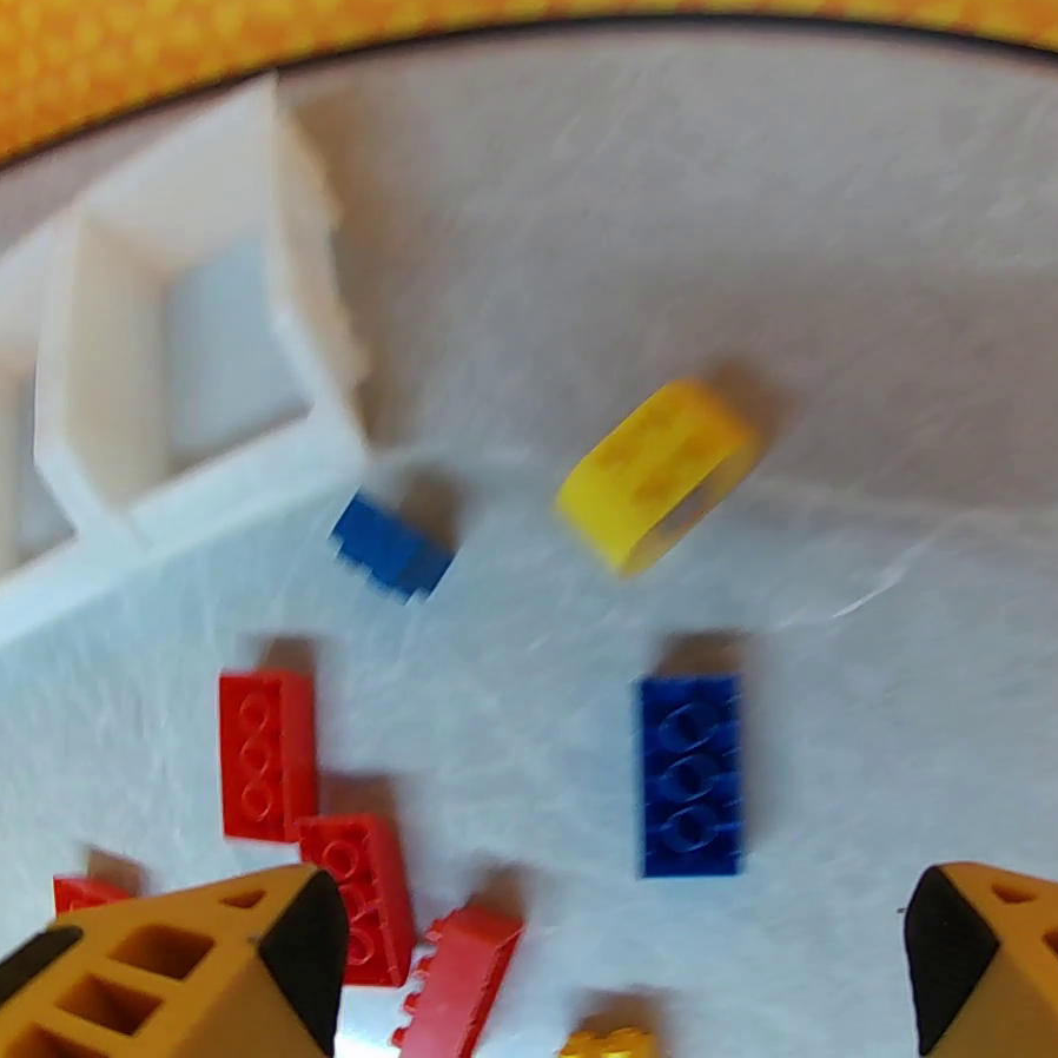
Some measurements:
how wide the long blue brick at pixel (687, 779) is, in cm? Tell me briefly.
3.2 centimeters

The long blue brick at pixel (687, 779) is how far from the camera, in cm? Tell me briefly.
Roughly 23.6 centimeters from the viewpoint.

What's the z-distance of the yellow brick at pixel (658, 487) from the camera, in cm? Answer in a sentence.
It's roughly 24.4 centimeters from the lens.

